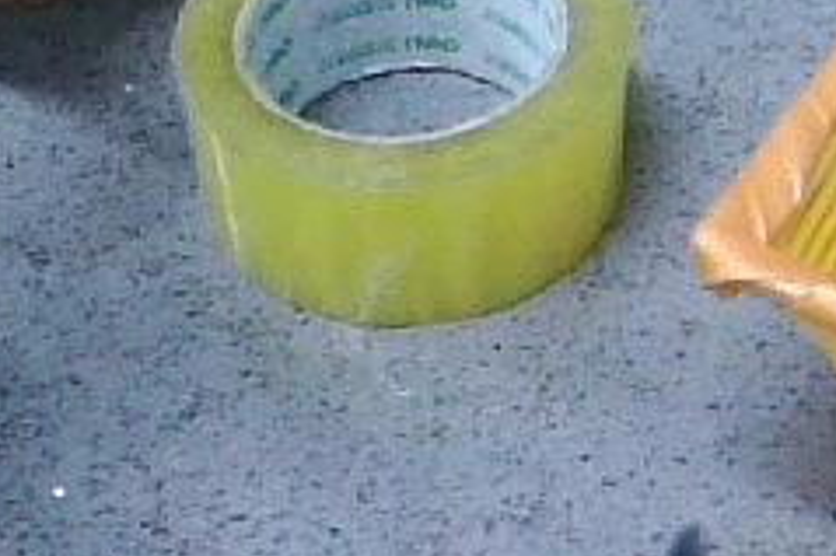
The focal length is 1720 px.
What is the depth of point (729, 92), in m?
0.463
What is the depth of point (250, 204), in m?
0.405
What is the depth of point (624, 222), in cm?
43.5
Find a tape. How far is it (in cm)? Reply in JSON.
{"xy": [386, 229], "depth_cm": 39.3}
